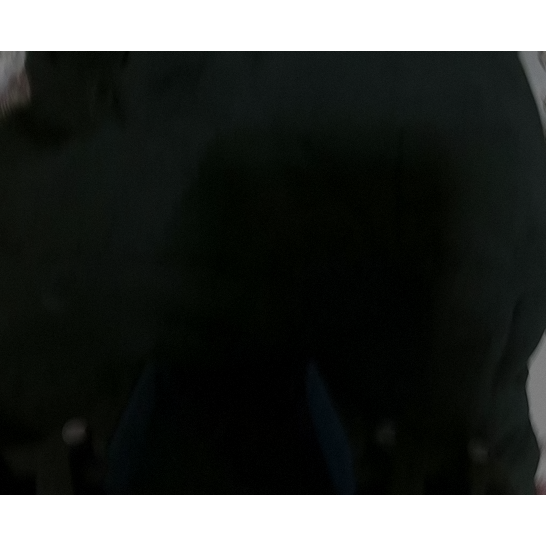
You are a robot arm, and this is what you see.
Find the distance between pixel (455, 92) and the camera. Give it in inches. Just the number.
4.1
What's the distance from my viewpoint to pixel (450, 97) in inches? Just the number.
4.1
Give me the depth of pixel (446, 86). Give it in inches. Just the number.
4.1
